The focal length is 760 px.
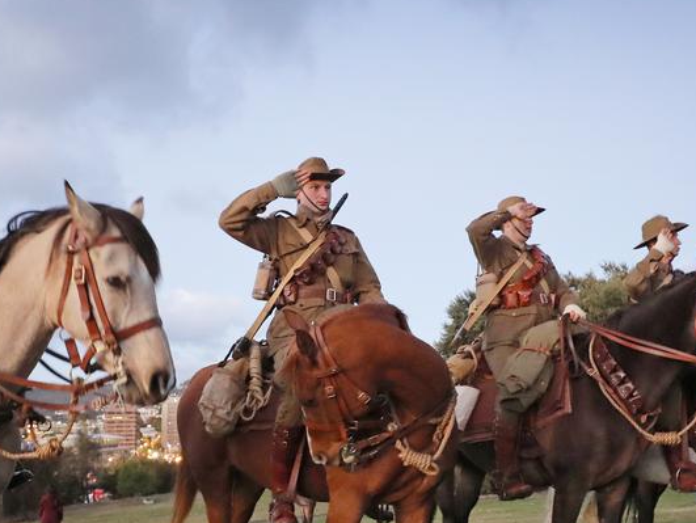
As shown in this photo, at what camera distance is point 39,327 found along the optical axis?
446cm

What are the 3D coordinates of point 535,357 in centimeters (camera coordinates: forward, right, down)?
(780, 189, 99)

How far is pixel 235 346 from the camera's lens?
6.48m

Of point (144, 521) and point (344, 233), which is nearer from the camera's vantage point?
point (344, 233)

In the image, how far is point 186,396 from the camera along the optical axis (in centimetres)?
739

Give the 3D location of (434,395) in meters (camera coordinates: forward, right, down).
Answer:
(5.89, 0.66, 1.05)

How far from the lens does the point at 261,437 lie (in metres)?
6.60

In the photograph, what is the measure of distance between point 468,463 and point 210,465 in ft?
11.8

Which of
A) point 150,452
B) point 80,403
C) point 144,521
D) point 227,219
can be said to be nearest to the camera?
point 80,403

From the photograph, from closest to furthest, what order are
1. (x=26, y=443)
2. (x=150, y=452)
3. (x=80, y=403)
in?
(x=80, y=403) → (x=26, y=443) → (x=150, y=452)

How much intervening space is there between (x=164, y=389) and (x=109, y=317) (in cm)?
53

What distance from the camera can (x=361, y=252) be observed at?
271 inches

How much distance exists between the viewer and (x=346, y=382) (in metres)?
5.63

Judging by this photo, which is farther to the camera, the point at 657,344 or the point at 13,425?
the point at 657,344

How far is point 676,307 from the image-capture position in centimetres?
839

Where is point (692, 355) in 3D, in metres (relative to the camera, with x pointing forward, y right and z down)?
(7.89, 3.47, 0.98)

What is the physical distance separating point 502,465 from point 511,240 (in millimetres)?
2456

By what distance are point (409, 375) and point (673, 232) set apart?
5712mm

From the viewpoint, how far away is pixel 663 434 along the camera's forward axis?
25.6ft

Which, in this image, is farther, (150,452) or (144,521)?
(150,452)

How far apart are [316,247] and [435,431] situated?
1807mm

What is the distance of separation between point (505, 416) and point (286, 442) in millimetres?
2851

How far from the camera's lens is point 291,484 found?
6192 millimetres
